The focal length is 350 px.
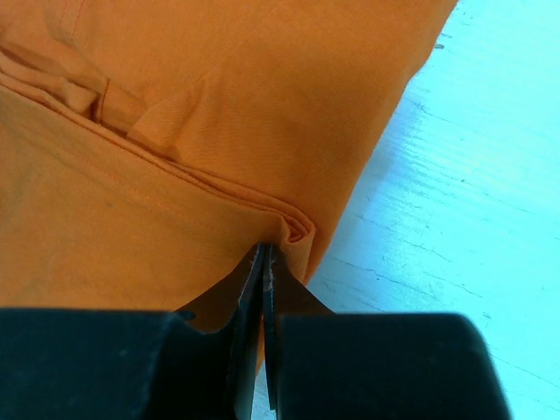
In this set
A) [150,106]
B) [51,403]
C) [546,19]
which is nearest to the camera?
[51,403]

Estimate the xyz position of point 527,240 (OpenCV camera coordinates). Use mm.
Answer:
(94, 12, 131)

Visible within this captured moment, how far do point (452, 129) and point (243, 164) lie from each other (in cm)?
8.2

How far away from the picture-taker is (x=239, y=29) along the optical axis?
0.137 m

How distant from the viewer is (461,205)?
0.439ft

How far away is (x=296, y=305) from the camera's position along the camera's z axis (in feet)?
0.275

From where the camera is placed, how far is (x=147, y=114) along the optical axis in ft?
0.483

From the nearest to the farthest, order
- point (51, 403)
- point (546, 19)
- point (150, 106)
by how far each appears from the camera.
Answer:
point (51, 403), point (546, 19), point (150, 106)

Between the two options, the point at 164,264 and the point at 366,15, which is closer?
the point at 366,15

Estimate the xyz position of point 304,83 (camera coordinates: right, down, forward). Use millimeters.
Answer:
(9, -49, 135)

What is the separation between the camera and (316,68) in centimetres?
13.2

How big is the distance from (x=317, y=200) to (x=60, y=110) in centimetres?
11.9

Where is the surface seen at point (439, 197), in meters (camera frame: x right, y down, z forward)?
(0.062, -0.005, 0.135)

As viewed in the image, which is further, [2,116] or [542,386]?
[2,116]

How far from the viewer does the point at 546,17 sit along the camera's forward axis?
119 millimetres

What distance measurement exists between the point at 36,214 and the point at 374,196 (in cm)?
15.8

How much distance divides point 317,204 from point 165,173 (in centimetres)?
6.5

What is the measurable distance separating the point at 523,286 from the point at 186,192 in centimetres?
13.9

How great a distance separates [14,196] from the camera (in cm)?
16.7

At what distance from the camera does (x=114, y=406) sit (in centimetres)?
3.0

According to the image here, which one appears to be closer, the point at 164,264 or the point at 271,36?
the point at 271,36

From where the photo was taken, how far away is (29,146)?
0.161 m

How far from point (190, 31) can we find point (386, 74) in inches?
3.16
